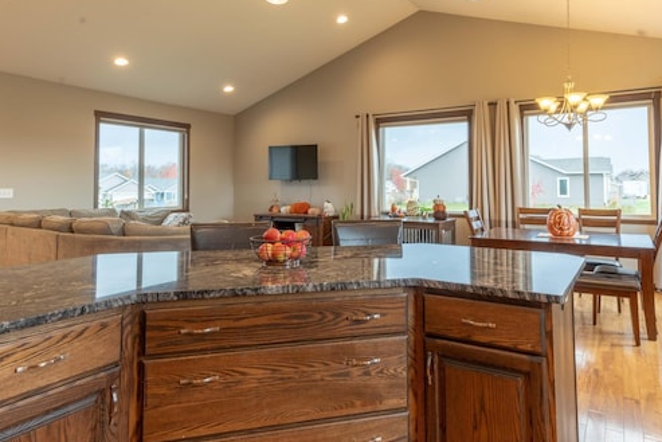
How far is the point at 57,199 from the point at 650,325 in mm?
6909

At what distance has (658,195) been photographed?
461 centimetres

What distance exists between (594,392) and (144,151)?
6.87 m

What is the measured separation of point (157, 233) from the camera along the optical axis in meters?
3.94

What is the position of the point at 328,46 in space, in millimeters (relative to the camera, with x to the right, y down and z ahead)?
(-19, -2601, 6524)

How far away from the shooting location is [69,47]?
5.38 meters

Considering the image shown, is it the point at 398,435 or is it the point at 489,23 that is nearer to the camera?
the point at 398,435

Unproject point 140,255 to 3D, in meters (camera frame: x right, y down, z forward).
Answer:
(-0.89, 0.17, 2.10)

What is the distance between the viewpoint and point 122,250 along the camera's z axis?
12.5 feet

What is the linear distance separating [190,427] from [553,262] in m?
1.52

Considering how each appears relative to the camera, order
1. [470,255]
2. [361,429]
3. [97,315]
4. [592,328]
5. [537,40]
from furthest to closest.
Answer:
[537,40]
[592,328]
[470,255]
[361,429]
[97,315]

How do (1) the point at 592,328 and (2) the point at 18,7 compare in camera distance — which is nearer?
(1) the point at 592,328

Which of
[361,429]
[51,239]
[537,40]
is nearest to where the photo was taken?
[361,429]

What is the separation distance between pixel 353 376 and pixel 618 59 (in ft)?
17.3

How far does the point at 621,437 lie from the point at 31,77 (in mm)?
7141

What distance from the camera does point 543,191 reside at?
5433 mm

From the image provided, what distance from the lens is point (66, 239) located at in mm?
4156

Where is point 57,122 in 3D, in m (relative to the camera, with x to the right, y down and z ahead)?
(-3.64, -1.30, 6.12)

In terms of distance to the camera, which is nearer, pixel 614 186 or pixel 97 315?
pixel 97 315

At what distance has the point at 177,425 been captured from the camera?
1.34 metres

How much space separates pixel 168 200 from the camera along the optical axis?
293 inches

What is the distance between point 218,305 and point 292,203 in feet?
20.3

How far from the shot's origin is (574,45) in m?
5.05
